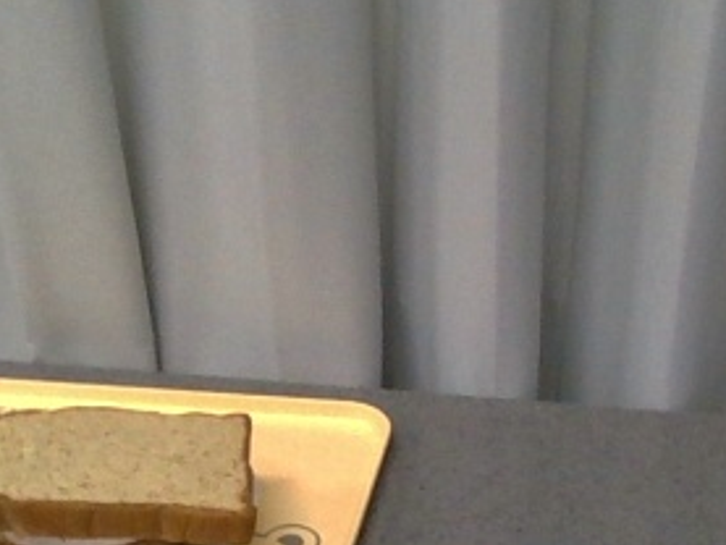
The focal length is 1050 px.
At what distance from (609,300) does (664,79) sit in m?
0.153

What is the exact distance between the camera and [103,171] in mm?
690

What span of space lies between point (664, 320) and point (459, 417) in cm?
14.8

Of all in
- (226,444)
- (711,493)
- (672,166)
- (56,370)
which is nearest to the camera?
(226,444)

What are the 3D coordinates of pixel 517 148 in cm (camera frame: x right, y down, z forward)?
(9.6, -7.5, 65.5)

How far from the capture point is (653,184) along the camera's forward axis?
25.78 inches

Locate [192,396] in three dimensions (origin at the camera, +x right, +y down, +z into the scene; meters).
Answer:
(-0.113, 0.084, 0.701)

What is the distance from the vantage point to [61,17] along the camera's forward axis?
2.122 feet

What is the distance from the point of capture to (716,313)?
68.7 cm

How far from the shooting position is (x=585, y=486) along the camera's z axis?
60.1 centimetres

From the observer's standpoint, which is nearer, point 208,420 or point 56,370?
point 208,420

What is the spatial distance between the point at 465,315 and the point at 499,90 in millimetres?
152

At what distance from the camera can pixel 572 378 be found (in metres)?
0.739

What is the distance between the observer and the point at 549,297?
0.715m

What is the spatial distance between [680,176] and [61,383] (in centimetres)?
43.0

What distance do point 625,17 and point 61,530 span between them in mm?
431

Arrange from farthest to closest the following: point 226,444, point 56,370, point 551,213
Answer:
point 56,370, point 551,213, point 226,444

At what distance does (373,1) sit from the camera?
65.5cm

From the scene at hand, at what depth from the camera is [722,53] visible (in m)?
0.607

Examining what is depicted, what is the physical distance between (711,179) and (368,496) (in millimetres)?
285

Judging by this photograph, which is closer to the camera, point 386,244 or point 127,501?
point 127,501

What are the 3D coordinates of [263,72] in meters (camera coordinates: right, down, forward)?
(-0.057, -0.115, 0.639)

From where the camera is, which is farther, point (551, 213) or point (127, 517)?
point (551, 213)
